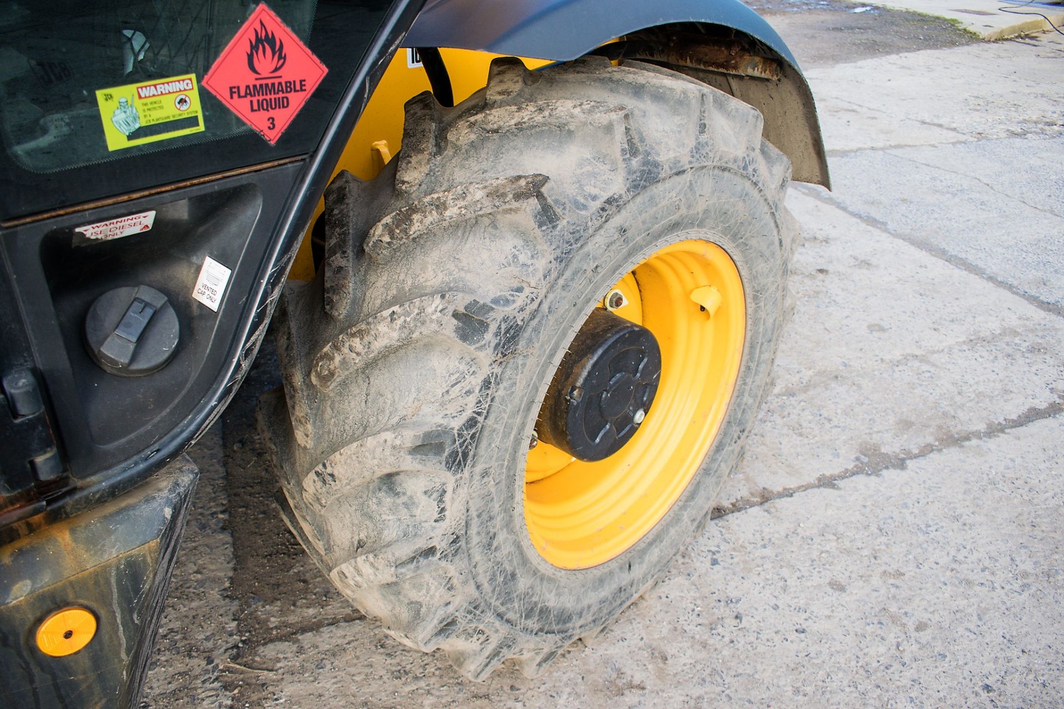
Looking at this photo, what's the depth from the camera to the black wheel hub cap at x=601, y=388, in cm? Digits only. 179.9
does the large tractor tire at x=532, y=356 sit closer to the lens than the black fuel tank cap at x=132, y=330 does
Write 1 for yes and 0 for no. 0
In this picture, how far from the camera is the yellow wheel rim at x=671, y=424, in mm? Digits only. 2104
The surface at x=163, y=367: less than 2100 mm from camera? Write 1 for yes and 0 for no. 1
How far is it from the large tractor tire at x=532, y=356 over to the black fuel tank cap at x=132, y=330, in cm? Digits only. 55.2
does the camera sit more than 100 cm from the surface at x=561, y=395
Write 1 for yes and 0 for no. 1
